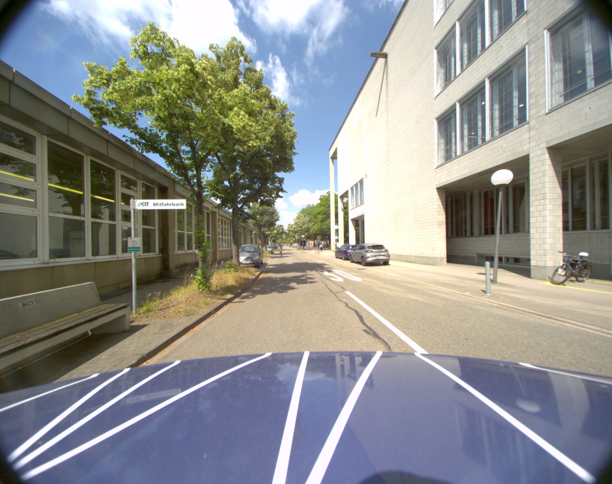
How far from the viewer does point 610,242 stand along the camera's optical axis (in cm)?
780

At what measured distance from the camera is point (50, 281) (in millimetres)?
5219

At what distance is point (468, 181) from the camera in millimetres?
10947

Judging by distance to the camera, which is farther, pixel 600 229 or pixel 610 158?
pixel 600 229

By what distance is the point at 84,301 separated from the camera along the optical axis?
353cm

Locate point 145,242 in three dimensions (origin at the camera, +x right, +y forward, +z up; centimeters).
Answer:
(-731, 970, 7)

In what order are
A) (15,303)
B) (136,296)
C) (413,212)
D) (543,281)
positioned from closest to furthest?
(15,303)
(136,296)
(543,281)
(413,212)

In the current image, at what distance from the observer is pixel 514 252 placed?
11.1m

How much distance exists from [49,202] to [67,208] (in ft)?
2.45

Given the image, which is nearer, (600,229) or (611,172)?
(611,172)

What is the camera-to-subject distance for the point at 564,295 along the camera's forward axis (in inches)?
256

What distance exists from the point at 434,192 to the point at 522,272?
5938 mm

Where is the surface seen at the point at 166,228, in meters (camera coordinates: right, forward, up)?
(-6.50, 9.93, 0.73)

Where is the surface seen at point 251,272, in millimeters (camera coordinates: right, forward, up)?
(-2769, 10600, -1391)

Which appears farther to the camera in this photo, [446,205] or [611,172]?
[446,205]

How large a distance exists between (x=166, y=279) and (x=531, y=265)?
593 inches

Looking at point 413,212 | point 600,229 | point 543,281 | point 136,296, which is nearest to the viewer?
point 136,296

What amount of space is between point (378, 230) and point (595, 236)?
1314 cm

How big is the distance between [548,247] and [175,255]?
16157 millimetres

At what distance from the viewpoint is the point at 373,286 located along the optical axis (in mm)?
8572

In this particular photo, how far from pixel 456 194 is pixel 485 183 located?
7.60 feet

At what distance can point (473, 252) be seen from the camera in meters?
13.4

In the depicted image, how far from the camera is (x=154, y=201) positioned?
9.78 meters
